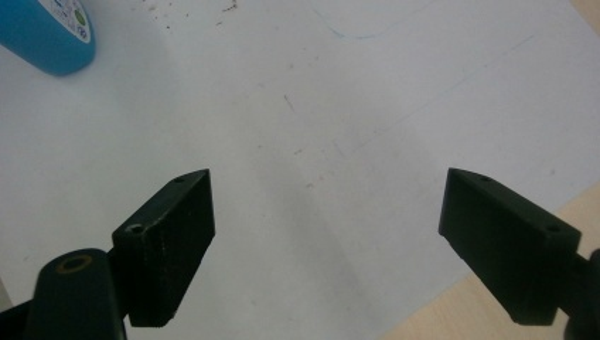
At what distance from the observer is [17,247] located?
0.214 metres

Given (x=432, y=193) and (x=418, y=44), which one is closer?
(x=432, y=193)

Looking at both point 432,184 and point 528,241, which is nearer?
point 528,241

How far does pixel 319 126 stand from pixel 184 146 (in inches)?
4.06

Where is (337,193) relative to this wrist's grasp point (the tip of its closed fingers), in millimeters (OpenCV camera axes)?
(20, 11, 118)

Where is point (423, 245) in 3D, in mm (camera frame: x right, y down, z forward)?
(92, 56, 227)

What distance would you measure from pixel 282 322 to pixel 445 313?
0.117 m

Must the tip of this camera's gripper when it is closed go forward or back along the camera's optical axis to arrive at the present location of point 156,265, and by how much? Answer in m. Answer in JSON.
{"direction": "back", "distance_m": 0.045}

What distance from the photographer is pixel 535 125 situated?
24.8 cm

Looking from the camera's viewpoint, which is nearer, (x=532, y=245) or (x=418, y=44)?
(x=532, y=245)

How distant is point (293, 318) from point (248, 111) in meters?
0.155

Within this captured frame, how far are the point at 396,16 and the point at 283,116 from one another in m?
0.132

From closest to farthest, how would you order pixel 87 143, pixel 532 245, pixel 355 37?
pixel 532 245, pixel 87 143, pixel 355 37

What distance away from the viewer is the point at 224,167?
23.0 cm

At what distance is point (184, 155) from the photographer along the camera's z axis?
0.757 feet

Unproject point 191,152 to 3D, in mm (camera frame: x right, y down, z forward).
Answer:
(-81, -13, 231)

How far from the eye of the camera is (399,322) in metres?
0.217

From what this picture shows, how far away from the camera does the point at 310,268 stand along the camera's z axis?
0.220 m

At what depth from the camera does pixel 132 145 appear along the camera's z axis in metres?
0.230

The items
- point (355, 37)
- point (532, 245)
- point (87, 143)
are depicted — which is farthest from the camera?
point (355, 37)

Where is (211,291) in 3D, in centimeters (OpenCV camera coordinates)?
(-6.2, 8.5, 21.5)

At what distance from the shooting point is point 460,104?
248 millimetres

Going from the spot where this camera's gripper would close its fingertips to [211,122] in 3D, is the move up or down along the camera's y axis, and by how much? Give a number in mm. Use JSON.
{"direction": "up", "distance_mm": 43}

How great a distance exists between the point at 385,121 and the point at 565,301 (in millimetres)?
189

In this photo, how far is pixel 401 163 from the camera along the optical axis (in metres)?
0.237

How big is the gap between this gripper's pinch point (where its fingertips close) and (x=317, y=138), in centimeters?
12.9

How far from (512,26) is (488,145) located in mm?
111
